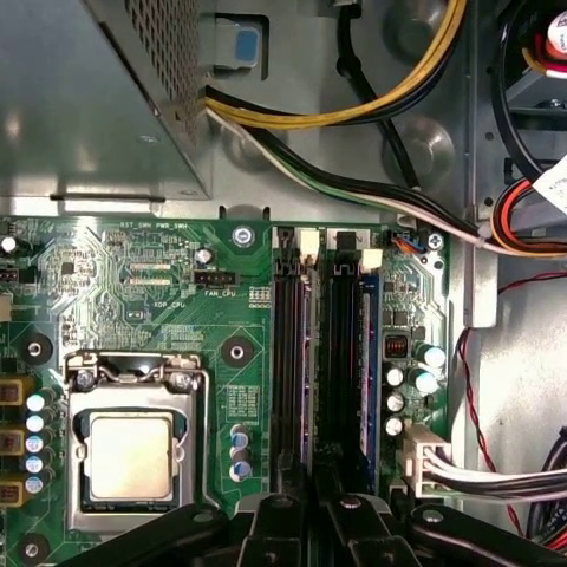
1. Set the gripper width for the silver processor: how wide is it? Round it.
Looks like 3 cm.
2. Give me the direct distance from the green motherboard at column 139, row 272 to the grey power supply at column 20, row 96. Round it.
My estimate is 9 cm.
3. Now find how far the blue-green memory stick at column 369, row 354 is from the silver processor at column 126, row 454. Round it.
9 cm or so.
